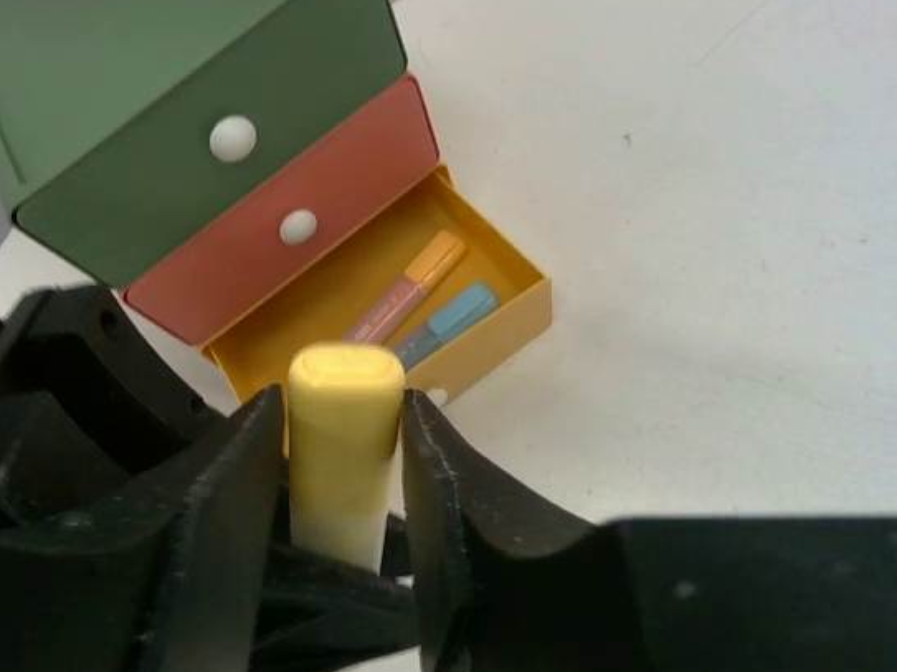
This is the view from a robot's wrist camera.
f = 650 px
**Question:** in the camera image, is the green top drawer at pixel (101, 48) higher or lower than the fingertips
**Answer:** In the camera image, the green top drawer at pixel (101, 48) appears higher than the fingertips.

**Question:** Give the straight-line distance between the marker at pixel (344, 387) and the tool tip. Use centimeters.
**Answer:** Around 2.2 centimeters to the marker at pixel (344, 387).

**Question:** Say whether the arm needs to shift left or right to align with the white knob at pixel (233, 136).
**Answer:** Hmm, left.

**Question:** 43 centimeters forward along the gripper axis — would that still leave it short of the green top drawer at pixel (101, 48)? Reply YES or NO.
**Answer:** NO.

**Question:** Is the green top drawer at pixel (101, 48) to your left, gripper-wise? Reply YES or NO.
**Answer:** YES.

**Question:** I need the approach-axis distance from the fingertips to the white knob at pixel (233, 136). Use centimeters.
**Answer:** Around 16.5 centimeters forward.

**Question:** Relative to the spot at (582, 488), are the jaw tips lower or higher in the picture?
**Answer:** In the picture, the jaw tips appear higher than the spot at (582, 488).

